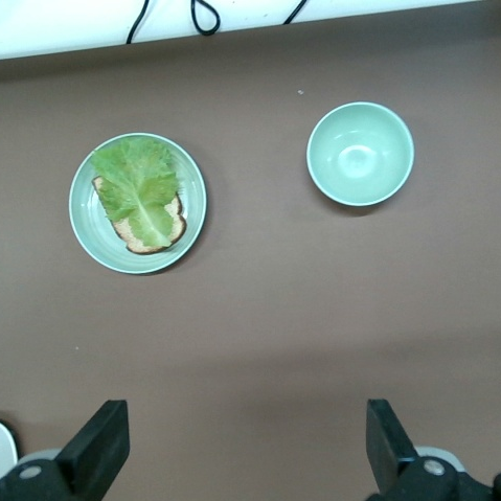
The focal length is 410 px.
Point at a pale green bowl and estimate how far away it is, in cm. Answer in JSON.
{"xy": [360, 152], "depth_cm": 55.8}
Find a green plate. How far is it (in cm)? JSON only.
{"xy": [93, 229], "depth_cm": 58.3}
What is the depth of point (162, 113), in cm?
59.5
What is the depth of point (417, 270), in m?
0.559
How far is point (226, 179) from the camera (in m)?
0.585
